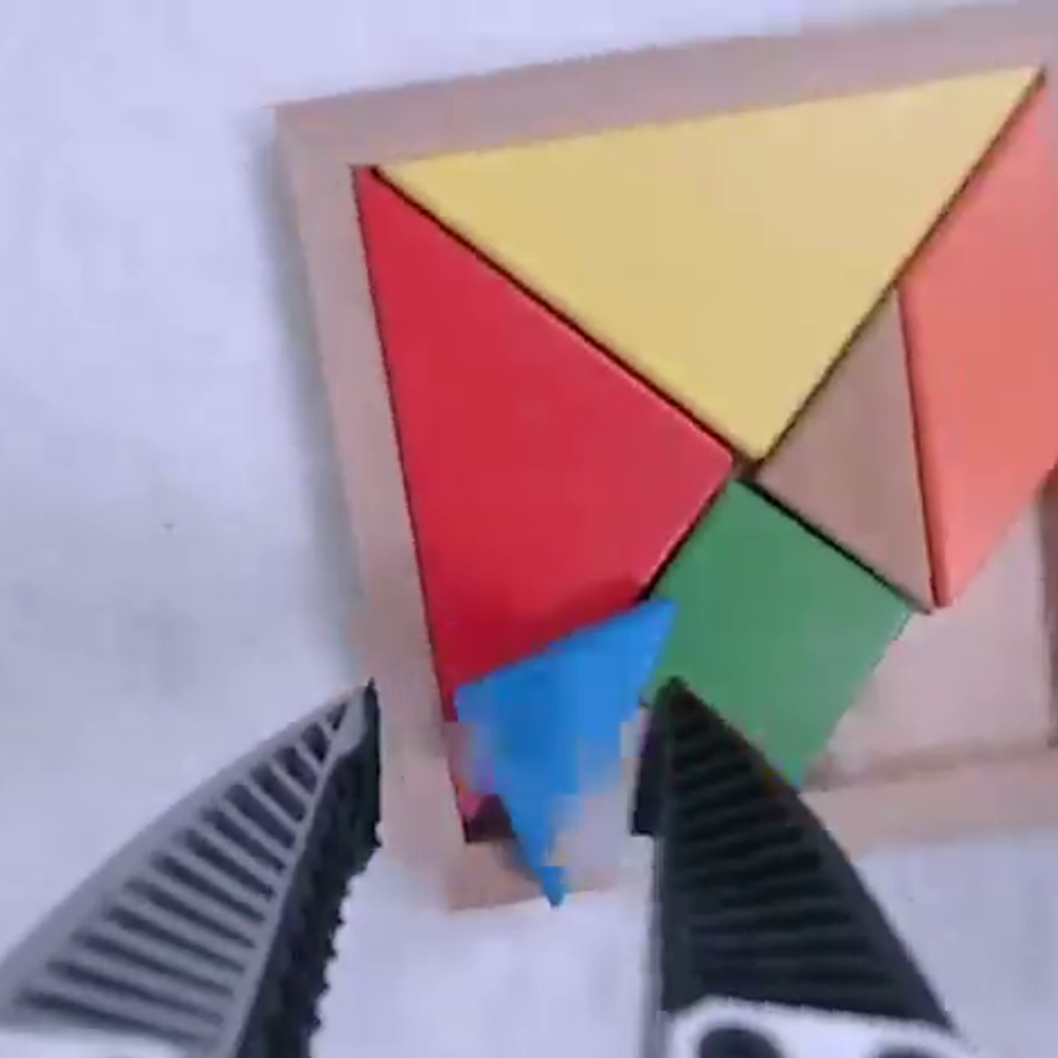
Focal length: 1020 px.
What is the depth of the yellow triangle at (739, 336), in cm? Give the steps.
Actual size ~ 4.9 cm
Edges: (707, 115), (757, 457)
Size in the image = sqrt((757 - 707)**2 + (457 - 115)**2) = 346 px
Distance from the camera = focal length * actual size / size in the image = 1020 * 4.9 / 346 = 14.4 cm
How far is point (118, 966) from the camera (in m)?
0.08
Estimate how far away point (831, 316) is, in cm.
14.8
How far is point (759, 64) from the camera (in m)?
0.15
